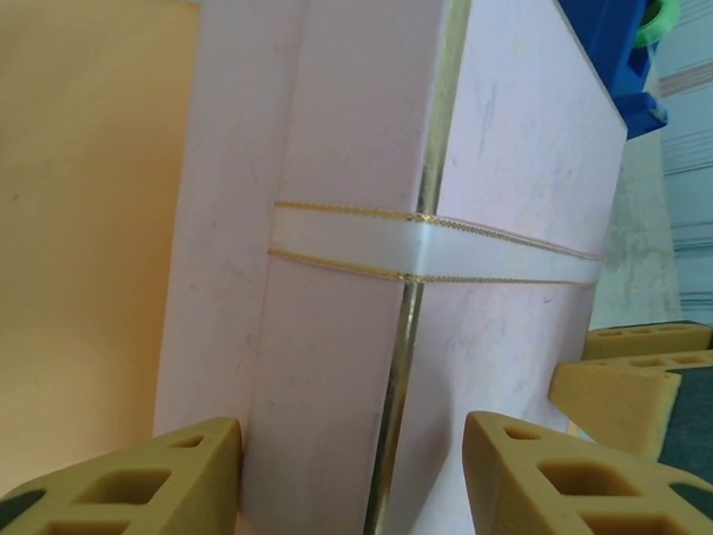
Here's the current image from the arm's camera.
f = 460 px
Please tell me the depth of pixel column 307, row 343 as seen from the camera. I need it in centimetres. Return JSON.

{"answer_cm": 8.1}

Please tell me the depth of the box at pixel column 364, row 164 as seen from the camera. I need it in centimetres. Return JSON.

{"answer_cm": 7.5}

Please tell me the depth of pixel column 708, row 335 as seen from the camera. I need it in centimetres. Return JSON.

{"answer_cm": 18.3}

